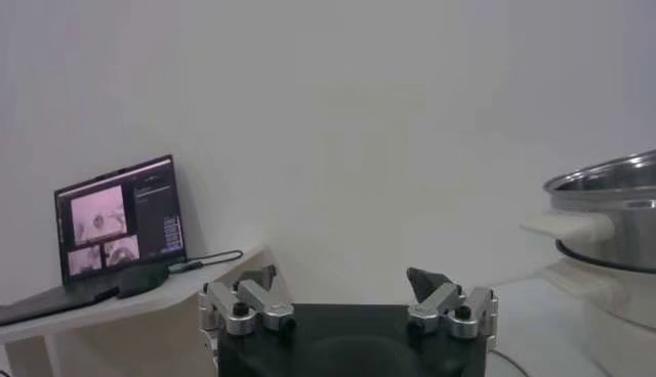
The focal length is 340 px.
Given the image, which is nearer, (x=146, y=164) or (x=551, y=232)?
(x=551, y=232)

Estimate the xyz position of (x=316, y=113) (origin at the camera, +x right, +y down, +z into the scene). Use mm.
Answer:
(-27, -186, 778)

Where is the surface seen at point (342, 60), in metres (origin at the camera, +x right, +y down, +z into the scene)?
(0.033, -0.301, 0.763)

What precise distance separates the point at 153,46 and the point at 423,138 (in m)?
0.721

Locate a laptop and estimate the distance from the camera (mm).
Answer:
[118,219], 834 mm

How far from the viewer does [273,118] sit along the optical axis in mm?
801

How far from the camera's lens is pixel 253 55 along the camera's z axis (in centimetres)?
80.9

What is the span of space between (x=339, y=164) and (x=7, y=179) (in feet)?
3.199

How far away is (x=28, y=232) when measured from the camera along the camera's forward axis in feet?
3.144

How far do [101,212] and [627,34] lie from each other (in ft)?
3.977

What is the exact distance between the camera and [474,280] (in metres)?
0.708

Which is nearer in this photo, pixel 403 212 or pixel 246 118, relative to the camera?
pixel 403 212

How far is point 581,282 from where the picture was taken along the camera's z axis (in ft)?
1.051

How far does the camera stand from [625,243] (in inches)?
11.40

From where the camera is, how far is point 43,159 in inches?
37.19

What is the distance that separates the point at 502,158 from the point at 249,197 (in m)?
0.570

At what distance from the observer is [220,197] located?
83.3cm

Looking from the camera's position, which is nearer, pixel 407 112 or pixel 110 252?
pixel 407 112
